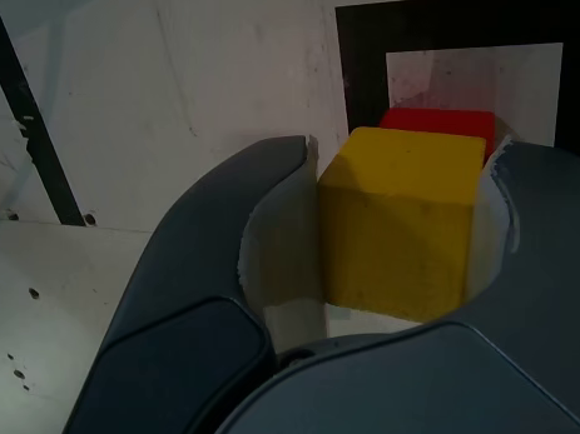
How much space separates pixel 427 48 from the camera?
17.4 centimetres

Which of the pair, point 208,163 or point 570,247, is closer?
point 570,247

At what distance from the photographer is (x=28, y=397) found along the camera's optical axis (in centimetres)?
44.9

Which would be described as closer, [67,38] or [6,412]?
[67,38]

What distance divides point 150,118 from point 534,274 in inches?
8.13

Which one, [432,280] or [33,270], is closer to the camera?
[432,280]

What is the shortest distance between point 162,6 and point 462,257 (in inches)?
6.56

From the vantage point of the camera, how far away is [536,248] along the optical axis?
0.07 m

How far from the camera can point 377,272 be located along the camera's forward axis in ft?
0.39

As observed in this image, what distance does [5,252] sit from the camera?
0.34m

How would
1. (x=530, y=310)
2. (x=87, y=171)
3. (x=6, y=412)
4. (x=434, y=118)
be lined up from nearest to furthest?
(x=530, y=310) → (x=434, y=118) → (x=87, y=171) → (x=6, y=412)

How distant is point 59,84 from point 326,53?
5.67 inches

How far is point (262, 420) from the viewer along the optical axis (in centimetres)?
5.7

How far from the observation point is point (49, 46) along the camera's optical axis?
0.784ft

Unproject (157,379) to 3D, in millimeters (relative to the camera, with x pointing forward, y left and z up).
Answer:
(67, 18, -22)

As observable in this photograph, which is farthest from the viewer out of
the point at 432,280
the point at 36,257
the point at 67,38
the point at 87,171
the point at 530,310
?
the point at 36,257

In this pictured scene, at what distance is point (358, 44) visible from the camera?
183mm

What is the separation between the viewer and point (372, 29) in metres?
0.18

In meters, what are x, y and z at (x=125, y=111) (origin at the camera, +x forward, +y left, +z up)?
(0.242, 0.080, 0.052)

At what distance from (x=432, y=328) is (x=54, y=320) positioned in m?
0.36

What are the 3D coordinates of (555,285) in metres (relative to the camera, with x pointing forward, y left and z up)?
(0.065, -0.036, -0.009)

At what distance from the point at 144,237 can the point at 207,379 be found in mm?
229

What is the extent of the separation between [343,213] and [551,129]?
105 mm
